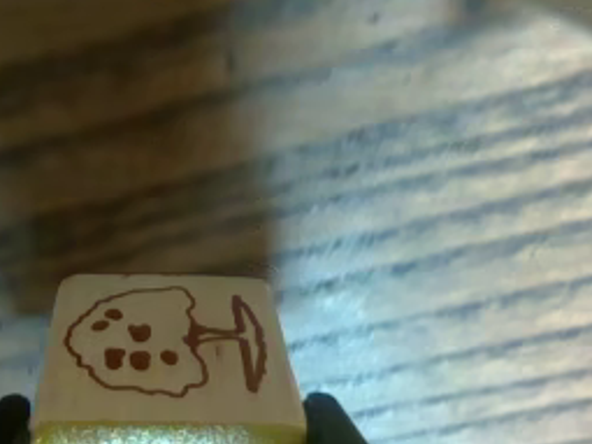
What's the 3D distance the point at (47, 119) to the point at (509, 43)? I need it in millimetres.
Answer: About 59 millimetres apart.
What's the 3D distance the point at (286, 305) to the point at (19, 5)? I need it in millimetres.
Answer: About 56 millimetres apart.
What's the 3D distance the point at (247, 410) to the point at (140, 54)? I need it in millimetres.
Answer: About 44 millimetres apart.
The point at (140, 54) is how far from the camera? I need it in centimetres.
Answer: Maybe 9.1 centimetres.
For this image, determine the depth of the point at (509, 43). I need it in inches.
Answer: I'd say 3.9 inches.
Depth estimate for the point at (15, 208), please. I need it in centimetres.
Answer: 9.7 centimetres or so.
